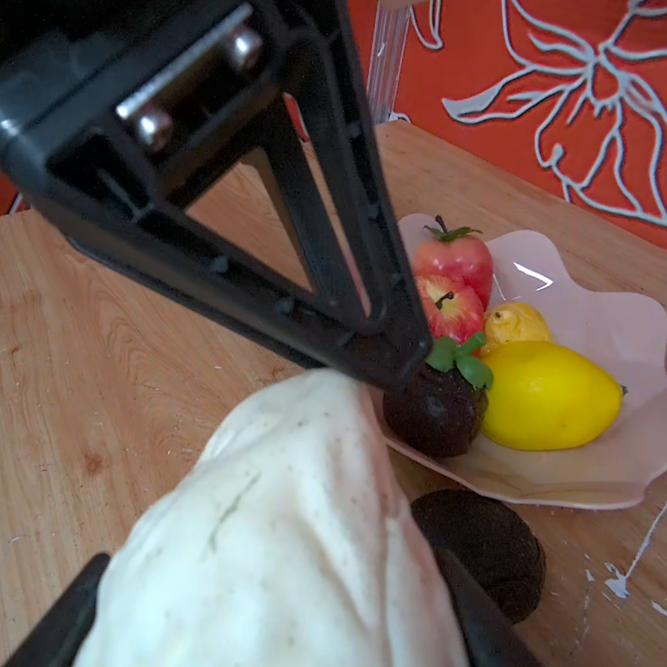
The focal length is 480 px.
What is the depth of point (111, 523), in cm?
28.4
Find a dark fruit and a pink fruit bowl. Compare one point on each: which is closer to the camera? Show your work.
Dark fruit: at (435, 406), depth ~ 27.1 cm
Pink fruit bowl: at (614, 326), depth ~ 35.0 cm
Compare the depths: 27.1 < 35.0
Answer: dark fruit
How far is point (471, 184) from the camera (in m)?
0.625
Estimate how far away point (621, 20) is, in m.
0.501
